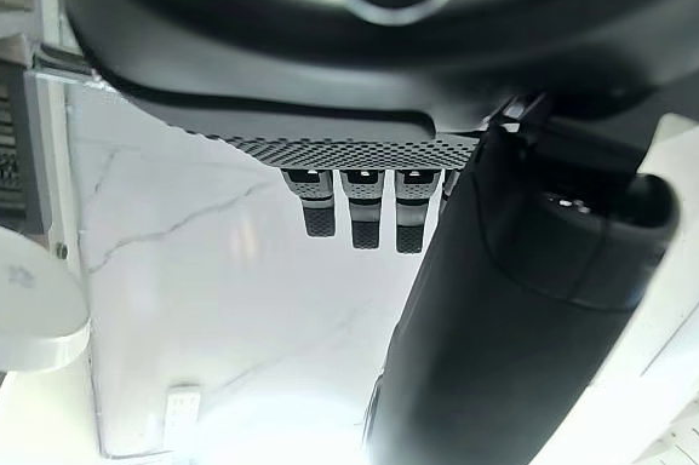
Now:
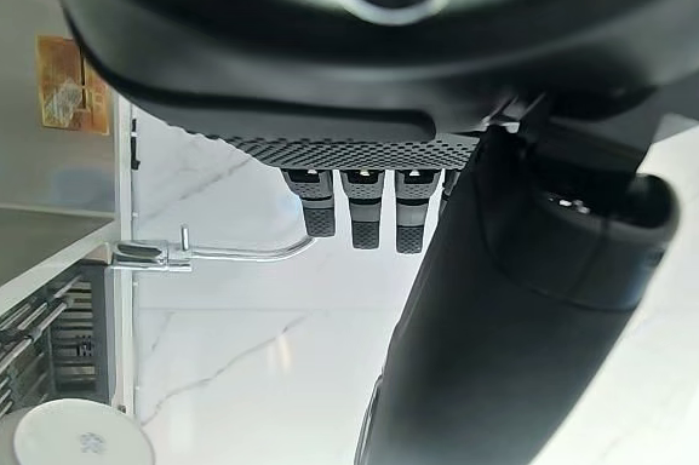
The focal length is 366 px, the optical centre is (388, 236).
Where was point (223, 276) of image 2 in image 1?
hidden
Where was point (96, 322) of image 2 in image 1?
[19, 139]
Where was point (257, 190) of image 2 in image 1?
hidden
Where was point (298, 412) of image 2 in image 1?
[260, 277]
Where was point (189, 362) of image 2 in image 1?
[140, 212]
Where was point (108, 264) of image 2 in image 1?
[28, 68]
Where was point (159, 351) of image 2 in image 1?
[104, 195]
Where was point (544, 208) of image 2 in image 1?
on the gripper
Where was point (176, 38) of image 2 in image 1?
on the gripper
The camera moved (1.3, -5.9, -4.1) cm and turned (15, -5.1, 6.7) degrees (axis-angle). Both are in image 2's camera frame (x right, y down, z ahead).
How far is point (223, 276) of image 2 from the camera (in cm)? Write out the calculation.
Match in image 1: hidden, so can't triangulate
Estimated depth ≈ 64.4 cm
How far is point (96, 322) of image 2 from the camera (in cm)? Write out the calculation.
Match in image 1: (19, 139)
Lens distortion: small
With the camera's turn undone = (19, 139) rotated by (-15, 5.1, -6.7) degrees = (83, 278)
Shift in y = 278 − 322 = -44 px
Pixels from centre = 278 − 236 = 42 px
Depth = (focal length × move down − pixels from centre × move ahead) / shift = (366 × (-5.9) − 42 × (-4.1)) / (-44) = (-2159.4 − (-172.2)) / (-44) = -1987.2 / (-44) = 45.2 cm
